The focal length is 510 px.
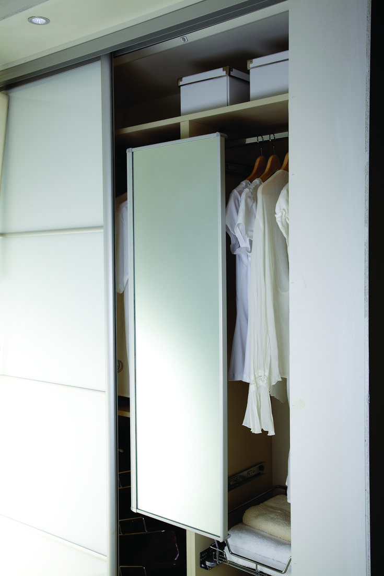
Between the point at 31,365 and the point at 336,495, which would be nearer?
the point at 336,495

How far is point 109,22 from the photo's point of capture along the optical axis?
181cm

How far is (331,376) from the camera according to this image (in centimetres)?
128

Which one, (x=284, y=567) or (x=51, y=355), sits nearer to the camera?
(x=284, y=567)

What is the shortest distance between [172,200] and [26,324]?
0.90 m

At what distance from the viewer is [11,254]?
7.43 ft

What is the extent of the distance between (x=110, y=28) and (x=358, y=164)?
1.14 m

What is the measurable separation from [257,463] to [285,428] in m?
0.22

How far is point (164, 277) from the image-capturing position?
1851 millimetres

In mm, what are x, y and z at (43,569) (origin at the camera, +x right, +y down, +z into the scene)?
(-635, 1203, 2160)

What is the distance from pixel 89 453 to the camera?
2.01 meters

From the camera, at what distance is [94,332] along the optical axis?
1997 mm

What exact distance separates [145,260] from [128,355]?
44 centimetres

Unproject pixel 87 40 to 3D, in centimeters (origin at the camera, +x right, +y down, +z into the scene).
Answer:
(-39, -93, 191)

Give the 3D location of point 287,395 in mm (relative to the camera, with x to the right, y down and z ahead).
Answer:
(343, 385, 1820)

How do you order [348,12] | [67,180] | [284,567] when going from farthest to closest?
[67,180] > [284,567] > [348,12]

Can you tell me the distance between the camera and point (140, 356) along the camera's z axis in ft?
6.30

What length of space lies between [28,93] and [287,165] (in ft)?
3.92

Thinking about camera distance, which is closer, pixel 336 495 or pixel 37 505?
pixel 336 495

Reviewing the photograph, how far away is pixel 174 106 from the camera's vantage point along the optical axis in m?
2.58

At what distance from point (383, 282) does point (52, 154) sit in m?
1.45

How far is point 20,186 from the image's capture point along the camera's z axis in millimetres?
2234

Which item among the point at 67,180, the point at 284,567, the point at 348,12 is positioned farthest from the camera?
the point at 67,180
